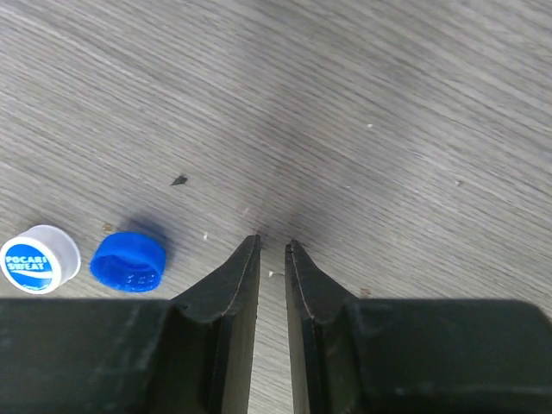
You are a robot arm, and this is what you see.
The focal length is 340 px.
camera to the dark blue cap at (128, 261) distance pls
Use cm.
15.0 cm.
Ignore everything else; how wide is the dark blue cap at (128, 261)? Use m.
0.029 m.
